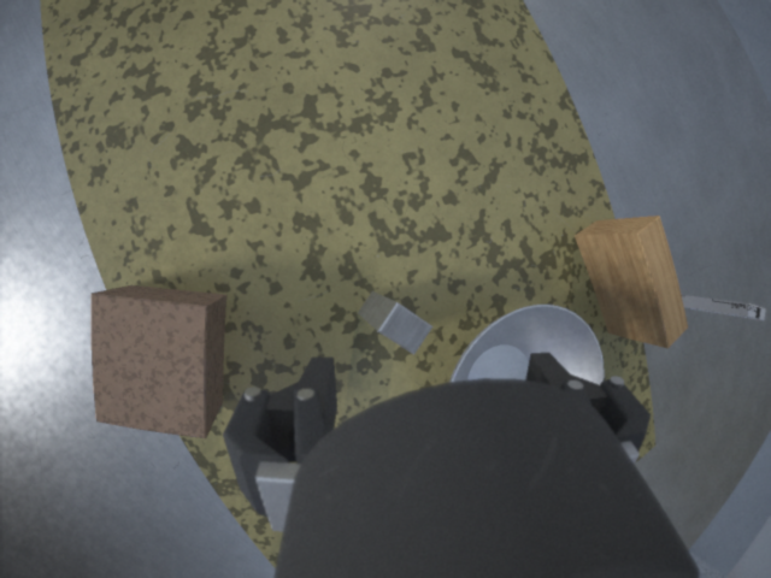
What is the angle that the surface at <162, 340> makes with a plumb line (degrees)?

approximately 90°

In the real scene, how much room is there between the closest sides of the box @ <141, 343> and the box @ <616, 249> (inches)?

approximately 8.7 inches

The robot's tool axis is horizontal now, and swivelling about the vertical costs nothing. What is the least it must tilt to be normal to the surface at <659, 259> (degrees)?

approximately 90°

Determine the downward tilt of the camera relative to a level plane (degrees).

approximately 76°

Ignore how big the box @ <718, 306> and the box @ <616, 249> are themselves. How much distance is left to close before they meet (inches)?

approximately 2.5 inches

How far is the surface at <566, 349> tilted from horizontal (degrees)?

approximately 53°

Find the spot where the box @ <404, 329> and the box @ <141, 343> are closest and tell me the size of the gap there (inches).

approximately 2.8 inches

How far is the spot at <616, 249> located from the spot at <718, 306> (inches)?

approximately 4.9 inches

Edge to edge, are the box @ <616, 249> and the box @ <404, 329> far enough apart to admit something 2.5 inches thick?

yes

